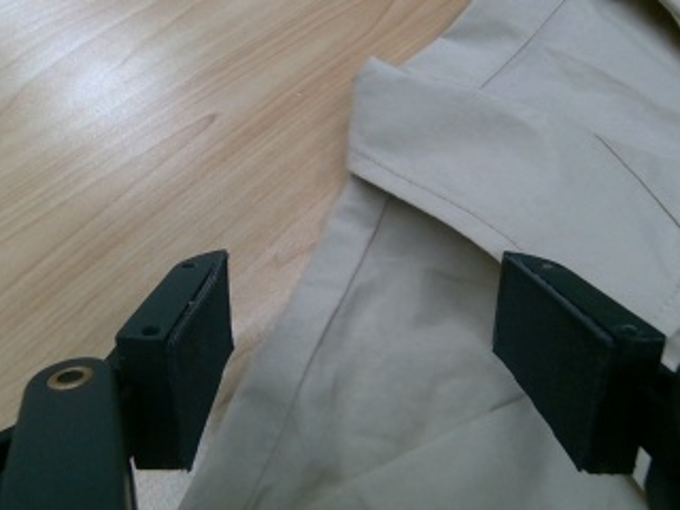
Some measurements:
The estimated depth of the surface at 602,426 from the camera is 7 centimetres.
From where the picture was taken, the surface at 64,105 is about 16 centimetres away.
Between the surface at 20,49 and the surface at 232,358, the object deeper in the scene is the surface at 20,49.
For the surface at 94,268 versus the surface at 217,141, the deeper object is the surface at 217,141.
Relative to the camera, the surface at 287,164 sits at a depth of 15 centimetres.
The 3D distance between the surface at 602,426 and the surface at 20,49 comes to 22 centimetres.
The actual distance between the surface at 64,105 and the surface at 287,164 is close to 9 centimetres.
